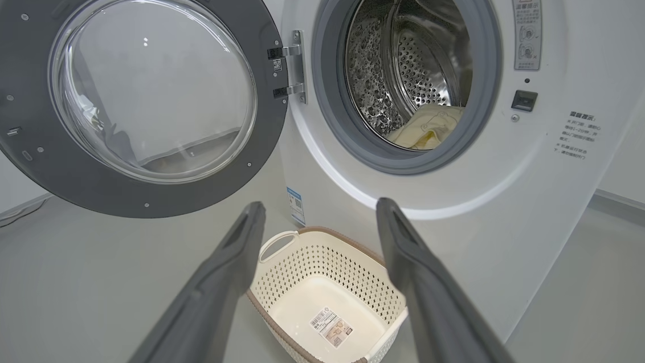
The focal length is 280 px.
> What is the distance between the camera and the spot at x=147, y=168, in mm? A rough figure will do.
452
> distance from camera to the spot at x=328, y=277, in mm? A rough figure will do.
673
> If I'm looking through this camera, how far away is the spot at x=611, y=361, in mm? A rough figure will do.
499
> Tell me how far into the scene the spot at x=233, y=22 sits, measured from the camera. Measure in mm. A rough figure will do.
437
